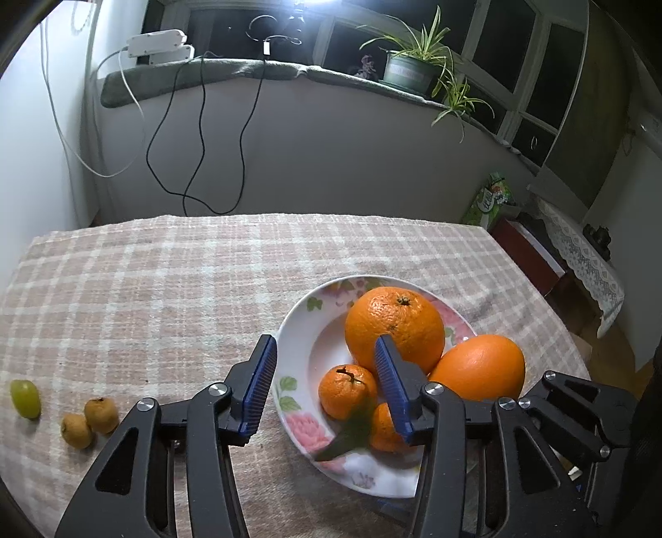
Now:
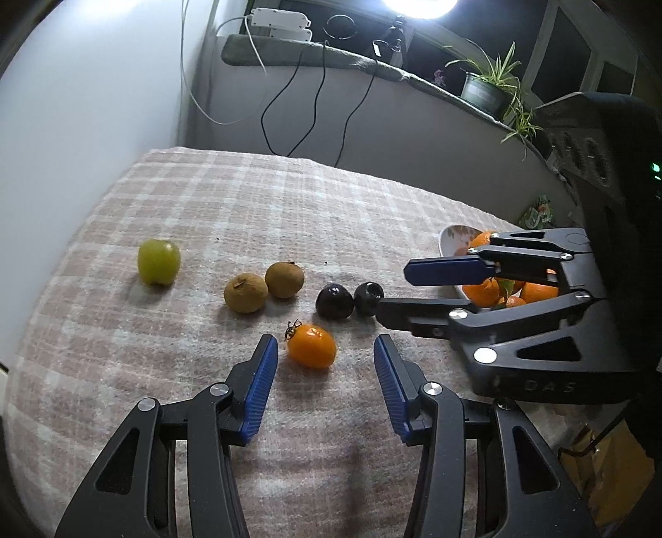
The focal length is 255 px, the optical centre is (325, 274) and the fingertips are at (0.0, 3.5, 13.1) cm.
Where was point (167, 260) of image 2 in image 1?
[25, 400]
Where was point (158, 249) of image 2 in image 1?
[20, 390]
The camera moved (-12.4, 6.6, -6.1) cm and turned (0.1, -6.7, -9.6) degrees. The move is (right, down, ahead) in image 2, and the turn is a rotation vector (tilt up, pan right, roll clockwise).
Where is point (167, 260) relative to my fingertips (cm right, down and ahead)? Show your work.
Same point in image 1: (25, 400)
Lens distortion: too large to triangulate
Estimated depth: about 14.7 cm
Right of the camera: about -10.6 cm
Down from the camera: about -1.0 cm
From the fingertips = (right, down, depth) - fingertips = (-10.6, -1.0, 14.7) - (0.0, 3.5, 13.1) = (-10.6, -4.5, 1.6) cm
Would closing now pinch that exact spot? no
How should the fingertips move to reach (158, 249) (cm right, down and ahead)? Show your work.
Same point in image 1: (20, 390)
Lens distortion: too large to triangulate
Estimated depth: about 14.3 cm
Right of the camera: about -11.1 cm
Down from the camera: about -1.7 cm
From the fingertips = (right, down, depth) - fingertips = (-11.1, -1.7, 14.3) - (0.0, 3.5, 13.1) = (-11.1, -5.2, 1.2) cm
Would closing now pinch that exact spot? no
